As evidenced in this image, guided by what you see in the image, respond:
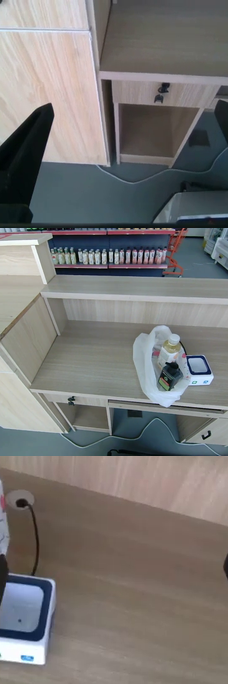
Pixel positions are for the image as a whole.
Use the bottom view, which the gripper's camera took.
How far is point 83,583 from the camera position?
477 millimetres

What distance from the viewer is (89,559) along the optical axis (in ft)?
1.674

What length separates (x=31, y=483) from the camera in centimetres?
59.3

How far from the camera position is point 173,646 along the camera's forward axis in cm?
45.2

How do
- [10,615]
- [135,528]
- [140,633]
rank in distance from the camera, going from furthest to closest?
[135,528] → [140,633] → [10,615]

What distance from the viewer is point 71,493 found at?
23.66 inches

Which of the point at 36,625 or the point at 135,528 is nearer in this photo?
the point at 36,625

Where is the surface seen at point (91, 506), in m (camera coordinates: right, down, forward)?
(-0.051, -0.136, 0.591)

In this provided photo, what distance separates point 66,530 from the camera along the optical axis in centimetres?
53.7

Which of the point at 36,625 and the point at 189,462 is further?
the point at 189,462

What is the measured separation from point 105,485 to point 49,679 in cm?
40.9

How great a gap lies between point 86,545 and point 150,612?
17.5 centimetres

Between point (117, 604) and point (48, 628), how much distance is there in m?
0.150

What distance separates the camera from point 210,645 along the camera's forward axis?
46.9 centimetres

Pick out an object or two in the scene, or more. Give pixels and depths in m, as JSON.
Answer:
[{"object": "scanner", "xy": [22, 619], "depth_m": 0.356}]

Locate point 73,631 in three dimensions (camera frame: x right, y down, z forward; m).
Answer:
(-0.065, 0.097, 0.425)

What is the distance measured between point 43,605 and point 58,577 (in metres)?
0.115

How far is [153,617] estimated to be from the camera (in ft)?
1.550
